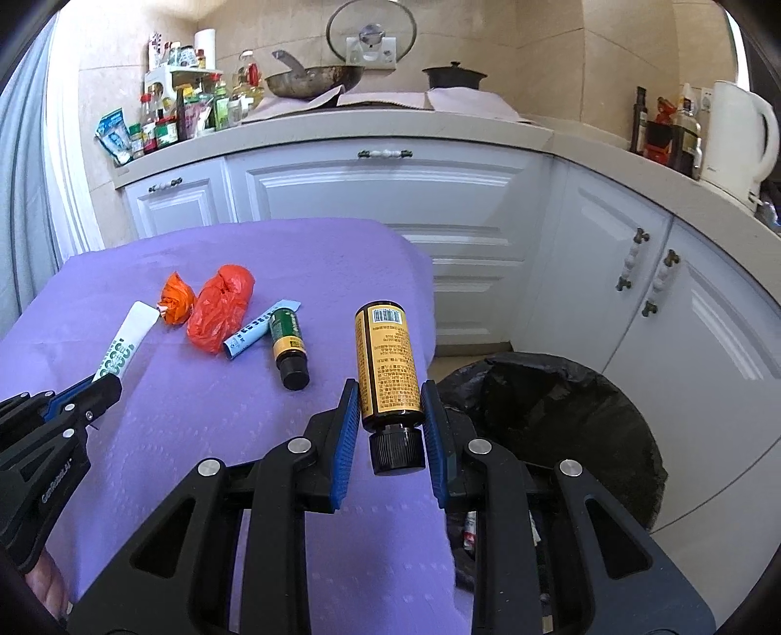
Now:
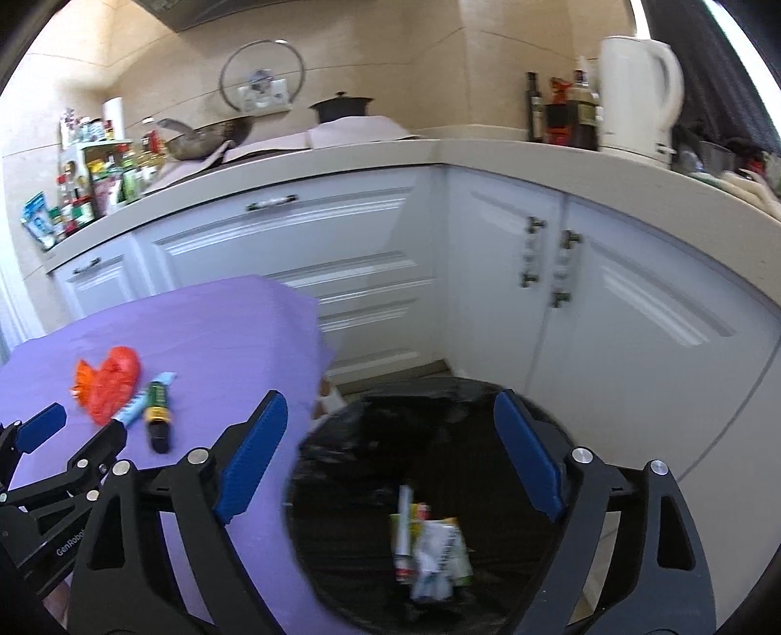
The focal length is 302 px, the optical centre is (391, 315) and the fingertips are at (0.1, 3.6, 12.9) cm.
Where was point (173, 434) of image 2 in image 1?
[308, 370]
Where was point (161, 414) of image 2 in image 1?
[298, 345]
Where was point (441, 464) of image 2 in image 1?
[530, 438]
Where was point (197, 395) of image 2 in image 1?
[327, 331]
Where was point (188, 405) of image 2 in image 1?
[317, 340]
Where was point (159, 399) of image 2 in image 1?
[294, 327]
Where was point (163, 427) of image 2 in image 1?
[298, 359]
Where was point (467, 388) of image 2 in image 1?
[572, 369]
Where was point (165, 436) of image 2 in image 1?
[303, 369]
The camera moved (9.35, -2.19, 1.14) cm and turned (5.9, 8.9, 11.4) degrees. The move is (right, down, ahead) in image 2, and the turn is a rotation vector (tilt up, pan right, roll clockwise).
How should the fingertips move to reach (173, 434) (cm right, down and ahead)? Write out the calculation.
Match in image 1: (308, 370)
Lens distortion: too large to triangulate
Depth by eye ~ 18.1 cm
Right of the camera ~ -17.5 cm
Down from the camera ~ 9.5 cm
Offset = (right, down, depth) - fingertips = (-17.5, 9.5, 18.1) - (0.1, 3.6, 12.9) = (-17.6, 5.9, 5.2) cm
Would the fingertips close on that exact spot? no
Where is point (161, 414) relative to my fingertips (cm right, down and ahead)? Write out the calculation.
Match in image 1: (298, 345)
Lens distortion: too large to triangulate
Depth by eye ~ 17.8 cm
Right of the camera ~ -18.3 cm
Down from the camera ~ 7.9 cm
Offset = (right, down, depth) - fingertips = (-18.3, 7.9, 17.8) - (0.1, 3.6, 12.9) = (-18.4, 4.3, 4.9) cm
Would the fingertips close on that exact spot? no
